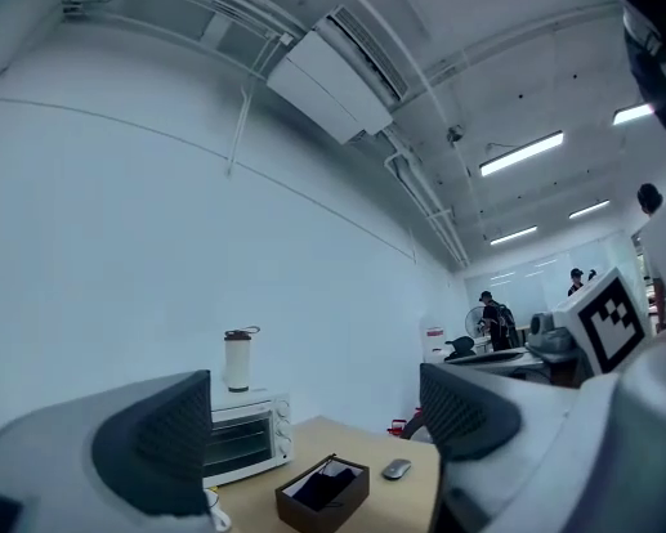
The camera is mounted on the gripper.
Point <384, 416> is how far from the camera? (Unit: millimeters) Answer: 1379
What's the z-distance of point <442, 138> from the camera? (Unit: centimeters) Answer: 255.4
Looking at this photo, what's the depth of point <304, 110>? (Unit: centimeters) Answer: 136.6
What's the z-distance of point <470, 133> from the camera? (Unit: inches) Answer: 88.6
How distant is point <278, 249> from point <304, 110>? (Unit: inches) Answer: 48.9
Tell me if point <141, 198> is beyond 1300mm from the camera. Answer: No
